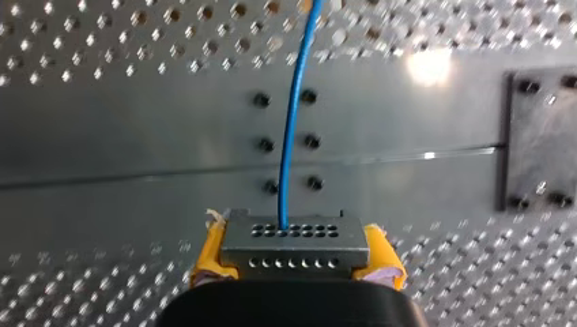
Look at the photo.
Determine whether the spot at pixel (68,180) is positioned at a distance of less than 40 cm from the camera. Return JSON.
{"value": true}
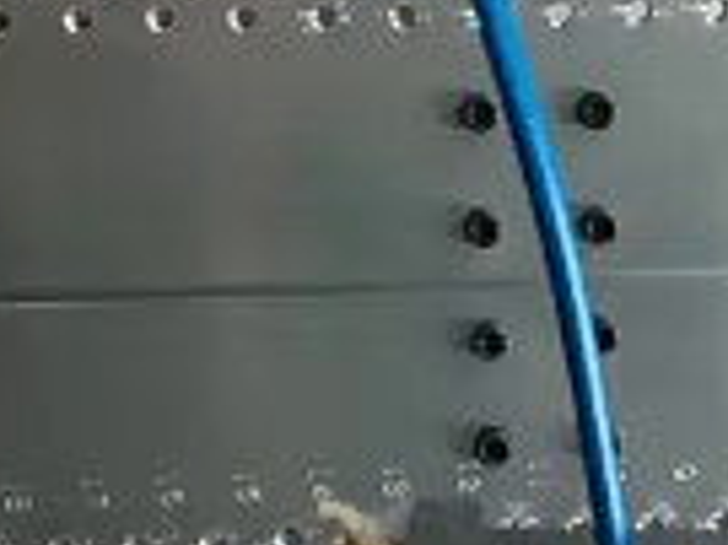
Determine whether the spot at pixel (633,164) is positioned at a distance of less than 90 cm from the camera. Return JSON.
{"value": true}
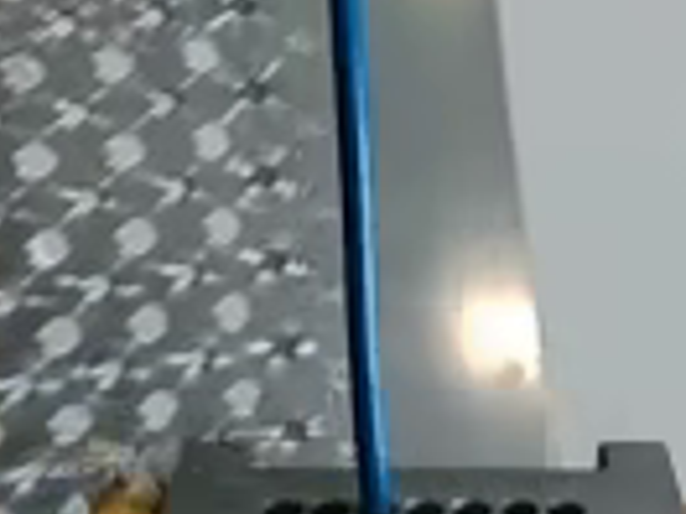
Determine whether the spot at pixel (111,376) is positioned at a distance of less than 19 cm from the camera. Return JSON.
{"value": false}
